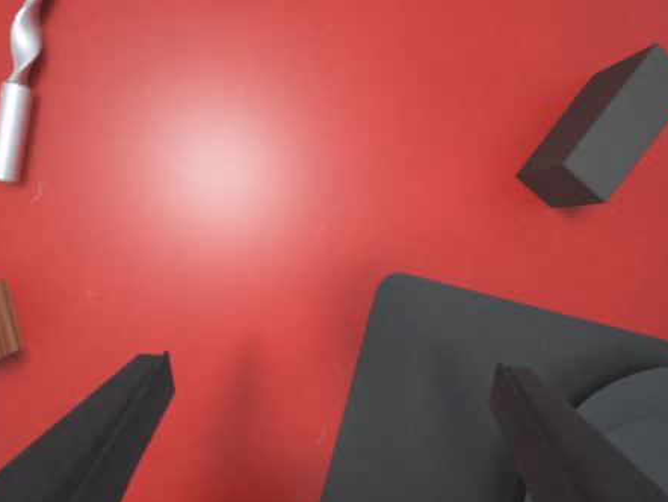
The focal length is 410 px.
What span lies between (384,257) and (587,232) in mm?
110

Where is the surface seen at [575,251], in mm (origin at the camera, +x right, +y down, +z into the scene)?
(128, 1, 224)

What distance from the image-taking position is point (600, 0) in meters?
0.220

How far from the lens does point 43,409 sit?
0.192m

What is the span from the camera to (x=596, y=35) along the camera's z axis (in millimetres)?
220

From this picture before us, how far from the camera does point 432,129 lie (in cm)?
21.1

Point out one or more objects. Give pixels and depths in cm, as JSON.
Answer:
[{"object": "plate", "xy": [649, 436], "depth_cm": 22.9}, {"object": "box", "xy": [606, 129], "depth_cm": 18.2}]

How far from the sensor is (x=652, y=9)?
22.4 centimetres

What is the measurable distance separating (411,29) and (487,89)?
4.8 cm

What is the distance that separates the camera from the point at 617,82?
0.190 m

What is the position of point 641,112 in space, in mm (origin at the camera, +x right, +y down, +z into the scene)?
(132, -59, 184)

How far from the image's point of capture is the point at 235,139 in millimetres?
199

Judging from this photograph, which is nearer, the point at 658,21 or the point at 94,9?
the point at 94,9

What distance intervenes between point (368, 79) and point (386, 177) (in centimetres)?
4.8

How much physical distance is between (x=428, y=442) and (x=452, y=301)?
76 millimetres

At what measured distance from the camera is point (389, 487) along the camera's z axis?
21.5 centimetres
